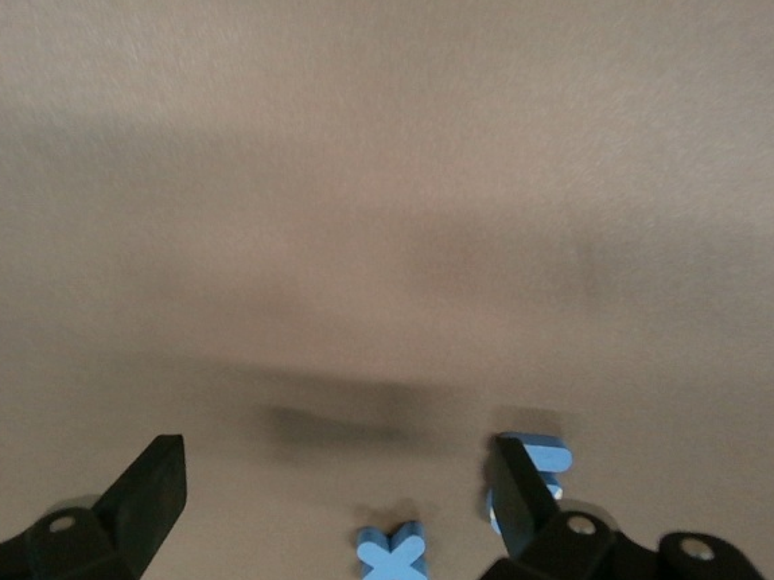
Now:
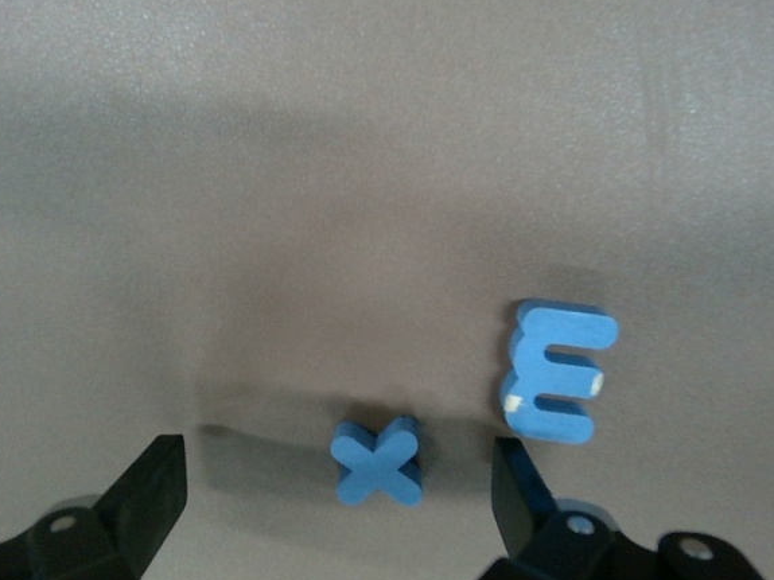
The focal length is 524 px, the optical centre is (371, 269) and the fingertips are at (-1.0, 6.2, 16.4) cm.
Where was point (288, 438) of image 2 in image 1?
[321, 539]
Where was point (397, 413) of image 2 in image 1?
[407, 519]
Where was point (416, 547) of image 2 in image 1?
out of view
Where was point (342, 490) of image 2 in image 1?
out of view
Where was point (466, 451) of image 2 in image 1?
[462, 548]
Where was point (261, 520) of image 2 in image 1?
out of view
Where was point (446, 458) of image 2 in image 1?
[446, 553]
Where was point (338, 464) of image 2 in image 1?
[363, 563]
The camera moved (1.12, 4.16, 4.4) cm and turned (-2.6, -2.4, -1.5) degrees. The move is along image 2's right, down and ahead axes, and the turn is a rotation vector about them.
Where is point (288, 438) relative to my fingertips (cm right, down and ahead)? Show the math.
Same point in image 1: (321, 539)
Lens distortion: small
Corrected for the turn = (321, 539) rotated by (2.6, 2.4, 1.5) degrees = (337, 508)
Shift in y = 508 - 438 = 70 px
Pixels from centre = 508 - 269 = 239 px
Depth = (focal length * move down - pixels from centre * move ahead) / shift = (524 * 4.16 - 239 * 4.4) / 70 = (2179.84 - 1051.6) / 70 = 1128.24 / 70 = 16.1 cm
Right of the camera = (x - centre x) * depth / focal length = (288 - 371) * 16.1 / 524 = -2.6 cm
Down from the camera = (y - centre y) * depth / focal length = (438 - 269) * 16.1 / 524 = 5.2 cm
Offset = (right, down, depth) - fingertips = (-2.6, 5.2, 16.1) - (-1.0, 6.2, 16.4) = (-1.6, -1.0, -0.3) cm
If I closed now, would that point be between the fingertips? maybe
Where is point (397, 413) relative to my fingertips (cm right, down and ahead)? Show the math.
Same point in image 1: (407, 519)
Lens distortion: small
Corrected for the turn = (407, 519) rotated by (2.6, 2.4, 1.5) degrees = (422, 492)
Shift in y = 492 - 413 = 79 px
Pixels from centre = 492 - 269 = 223 px
Depth = (focal length * move down - pixels from centre * move ahead) / shift = (524 * 4.16 - 223 * 4.4) / 79 = (2179.84 - 981.2) / 79 = 1198.64 / 79 = 15.2 cm
Right of the camera = (x - centre x) * depth / focal length = (397 - 371) * 15.2 / 524 = 0.8 cm
Down from the camera = (y - centre y) * depth / focal length = (413 - 269) * 15.2 / 524 = 4.2 cm
Offset = (right, down, depth) - fingertips = (0.8, 4.2, 15.2) - (-1.0, 6.2, 16.4) = (1.8, -2.0, -1.2) cm
If I closed now, would that point be between the fingertips? no
